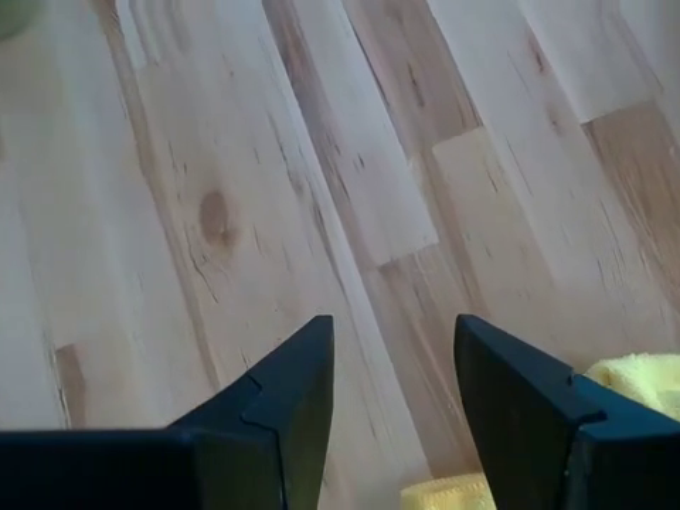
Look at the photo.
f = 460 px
<question>Could you tell me how far apart pixel (7, 218) and pixel (36, 405) really are? Roughly is fine.</question>
<answer>11cm.</answer>
<question>Could you tell me how far apart pixel (299, 432) and pixel (24, 405) really are? Roughly is fine.</question>
<answer>26cm.</answer>
<question>Could you tell me how far apart pixel (288, 102) and pixel (296, 208) really are? Roughly is fine.</question>
<answer>6cm.</answer>
